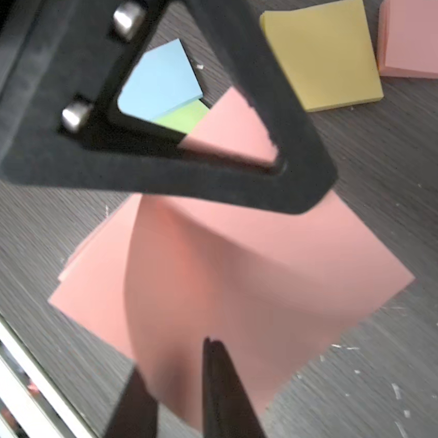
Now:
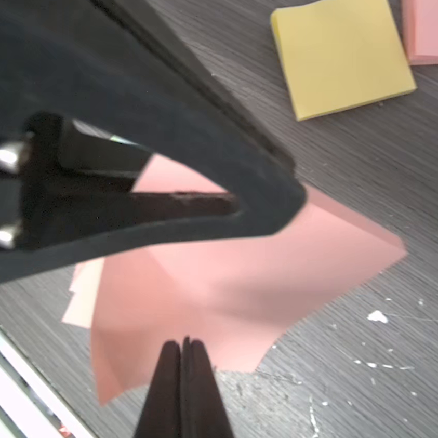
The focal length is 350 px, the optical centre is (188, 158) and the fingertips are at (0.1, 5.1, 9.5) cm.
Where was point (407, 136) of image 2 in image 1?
[372, 140]
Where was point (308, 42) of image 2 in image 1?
[292, 45]
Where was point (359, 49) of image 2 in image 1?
[337, 56]
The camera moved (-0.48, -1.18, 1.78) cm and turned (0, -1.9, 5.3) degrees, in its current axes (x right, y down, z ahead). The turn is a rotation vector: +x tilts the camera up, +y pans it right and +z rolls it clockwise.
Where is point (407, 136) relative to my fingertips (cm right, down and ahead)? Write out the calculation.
Same point in image 1: (372, 140)
Lens distortion: small
Corrected for the turn = (372, 140) rotated by (0, 1.9, -5.3) degrees = (385, 122)
Disparity in x = 385 - 407 = -22 px
Pixels from centre = 385 - 188 = 197 px
Depth = (focal length * move right - pixels from centre * move ahead) / disparity = (350 * (-0.48) - 197 * 1.78) / (-22) = (-168 - 350.66) / (-22) = -518.66 / (-22) = 23.6 cm
Right of the camera ~ 14.9 cm
Down from the camera ~ -1.3 cm
From the fingertips = (right, down, depth) - fingertips = (14.9, -1.3, 23.6) - (0.1, 5.1, 9.5) = (14.8, -6.4, 14.1) cm
Would the fingertips close on that exact spot? no
